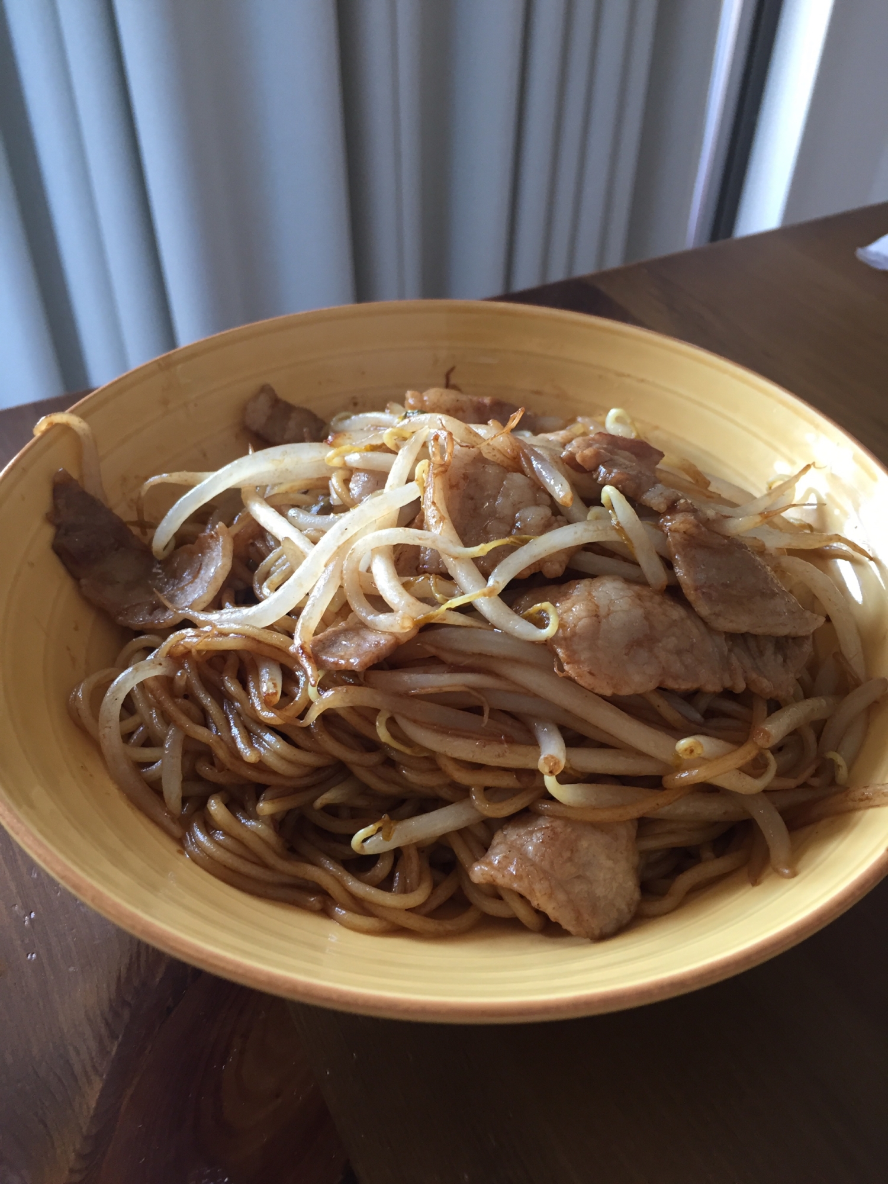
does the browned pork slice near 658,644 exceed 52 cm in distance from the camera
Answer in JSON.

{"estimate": false}

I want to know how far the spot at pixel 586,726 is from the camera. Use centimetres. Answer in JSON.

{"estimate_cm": 28.2}

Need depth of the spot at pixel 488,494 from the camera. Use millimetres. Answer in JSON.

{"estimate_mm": 288}

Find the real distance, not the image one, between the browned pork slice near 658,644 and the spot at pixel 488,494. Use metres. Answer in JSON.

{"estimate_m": 0.058}

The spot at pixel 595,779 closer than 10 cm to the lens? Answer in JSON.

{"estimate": false}

